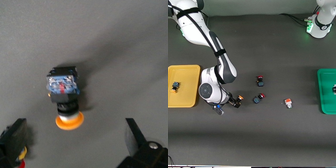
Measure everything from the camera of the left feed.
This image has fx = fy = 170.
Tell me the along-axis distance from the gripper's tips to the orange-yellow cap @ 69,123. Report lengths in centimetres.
Estimated 5.8 cm.
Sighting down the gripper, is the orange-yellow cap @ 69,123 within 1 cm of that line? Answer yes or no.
no
